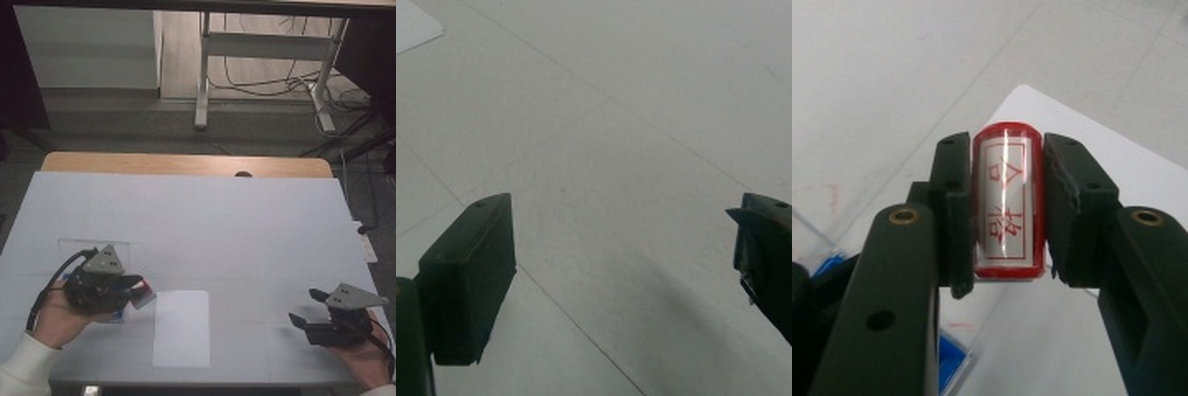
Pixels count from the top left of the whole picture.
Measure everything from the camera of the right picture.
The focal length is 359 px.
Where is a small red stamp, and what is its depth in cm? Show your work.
Location: (1008, 202)
Endpoints: (1008, 122), (1008, 279)
Span in the image = 279 - 122 = 157 px
Actual span ~ 4.7 cm
Distance = focal length * actual span / span in the image = 359 * 4.7 / 157 = 10.7 cm
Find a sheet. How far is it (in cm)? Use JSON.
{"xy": [1142, 165], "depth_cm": 22.6}
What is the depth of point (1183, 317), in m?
0.054
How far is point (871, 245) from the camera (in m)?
0.070
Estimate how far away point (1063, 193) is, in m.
0.091
